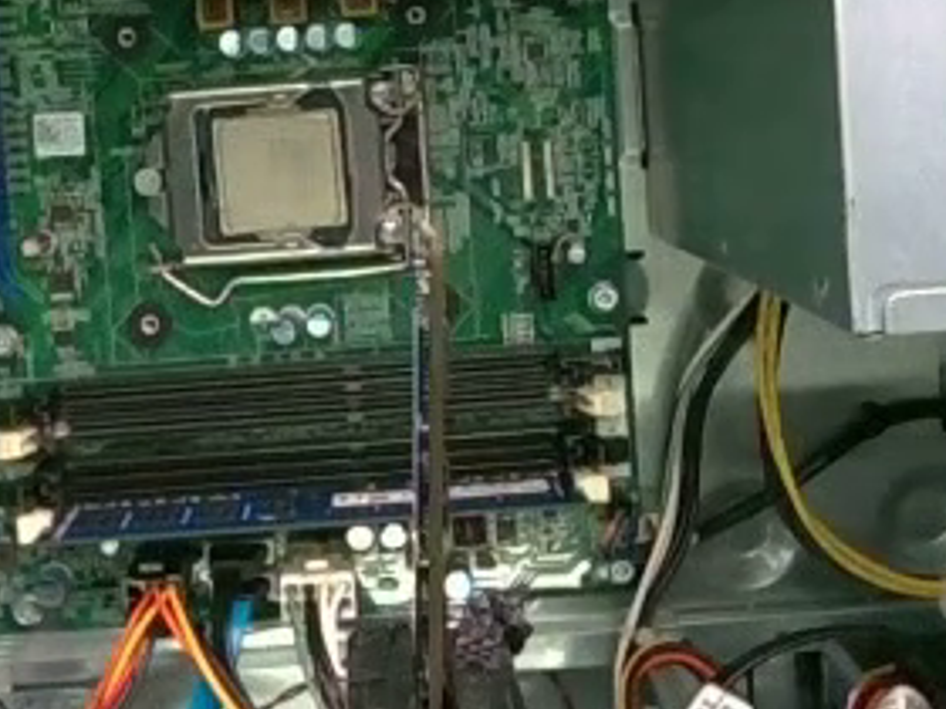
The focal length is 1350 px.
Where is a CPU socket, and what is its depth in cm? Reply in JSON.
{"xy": [285, 173], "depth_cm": 34.2}
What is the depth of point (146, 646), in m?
0.320
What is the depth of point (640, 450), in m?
0.355
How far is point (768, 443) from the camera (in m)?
0.326
